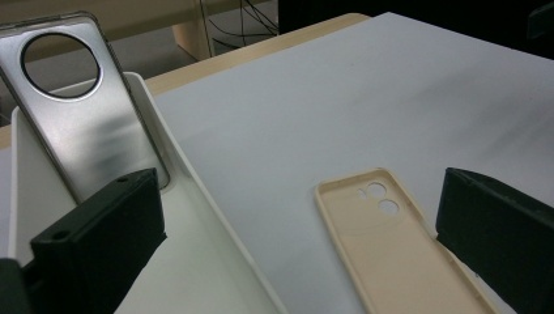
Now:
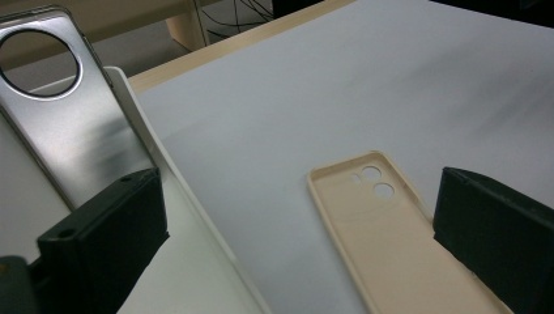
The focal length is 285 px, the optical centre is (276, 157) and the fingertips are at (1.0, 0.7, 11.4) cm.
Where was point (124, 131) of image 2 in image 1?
[134, 132]
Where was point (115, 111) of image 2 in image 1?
[130, 115]
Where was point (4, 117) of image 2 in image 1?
[25, 115]
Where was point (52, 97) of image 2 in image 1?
[72, 99]
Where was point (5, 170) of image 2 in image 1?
[23, 167]
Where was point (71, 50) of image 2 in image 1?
[93, 54]
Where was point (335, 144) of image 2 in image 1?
[341, 159]
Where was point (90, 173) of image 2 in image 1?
[99, 170]
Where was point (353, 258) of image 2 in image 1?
[358, 271]
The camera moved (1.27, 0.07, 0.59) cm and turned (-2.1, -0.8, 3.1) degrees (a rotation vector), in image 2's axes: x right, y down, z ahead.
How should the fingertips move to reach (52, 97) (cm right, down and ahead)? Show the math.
In image 1: (72, 99)
Lens distortion: small
Without the rotation = (72, 99) rotated by (2.1, 0.8, -3.1) degrees = (73, 100)
Parallax in x = 73 - 52 = 21 px
Pixels from centre = 73 - 276 = -203 px
Depth = (focal length * move right - pixels from centre * move ahead) / parallax = (285 * 1.27 - (-203) * 0.59) / 21 = (361.95 - (-119.77)) / 21 = 481.72 / 21 = 22.9 cm
Right of the camera: about -18.2 cm
Down from the camera: about -4.9 cm
From the fingertips = (right, down, depth) - fingertips = (-18.2, -4.9, 22.9) - (1.0, 0.7, 11.4) = (-19.2, -5.6, 11.5) cm
Would the fingertips close on that exact spot? no
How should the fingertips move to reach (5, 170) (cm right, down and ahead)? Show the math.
In image 1: (23, 167)
Lens distortion: small
Without the rotation = (23, 167) rotated by (2.1, 0.8, -3.1) degrees = (31, 170)
Parallax in x = 31 - 5 = 26 px
Pixels from centre = 31 - 276 = -245 px
Depth = (focal length * move right - pixels from centre * move ahead) / parallax = (285 * 1.27 - (-245) * 0.59) / 26 = (361.95 - (-144.55)) / 26 = 506.5 / 26 = 19.5 cm
Right of the camera: about -18.8 cm
Down from the camera: about 0.9 cm
From the fingertips = (right, down, depth) - fingertips = (-18.8, 0.9, 19.5) - (1.0, 0.7, 11.4) = (-19.8, 0.2, 8.1) cm
Would the fingertips close on that exact spot? no
